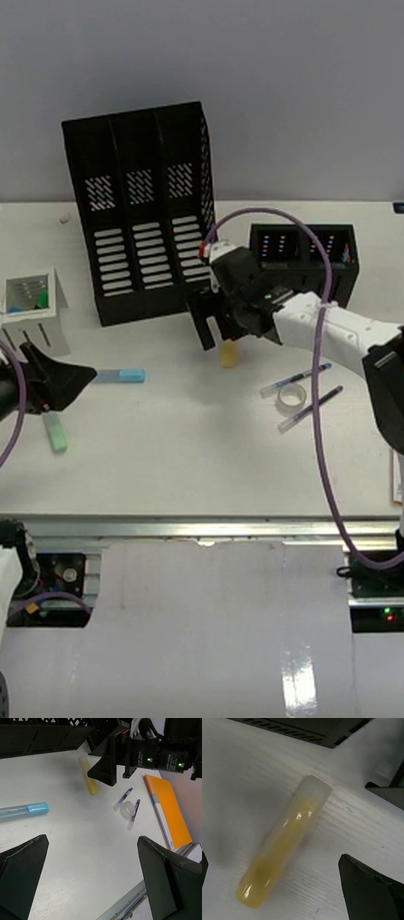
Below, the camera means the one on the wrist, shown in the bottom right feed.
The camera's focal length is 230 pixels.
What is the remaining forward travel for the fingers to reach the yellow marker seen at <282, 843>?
I'd say 0.026 metres.
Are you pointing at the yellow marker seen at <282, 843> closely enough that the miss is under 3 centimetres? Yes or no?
yes
